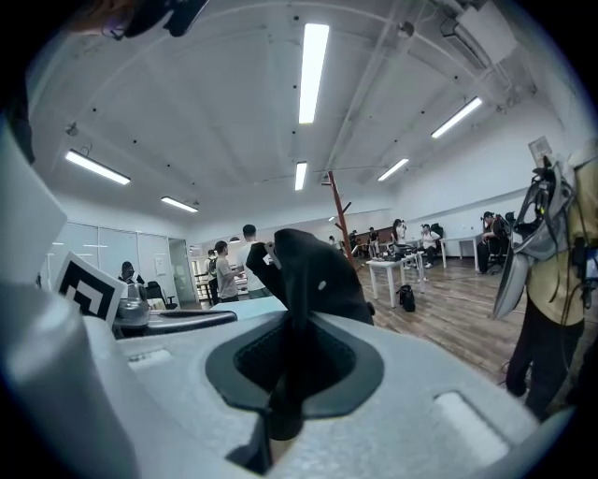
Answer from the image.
A string stretched from point (192, 274) to point (270, 217) would measure 3.38 metres.
A string stretched from point (408, 302) to point (280, 151) would measure 3.87 metres.
A string stretched from point (181, 182) to point (278, 195) would measure 2.98 metres.
The distance between the camera and point (192, 274) comes out to 4.08 metres.
Comparing point (219, 127) and point (270, 217), the more distant object is point (270, 217).
Point (278, 195) sits 4.51 metres from the camera.
The camera sees point (181, 182) at a depth of 3.15 metres.
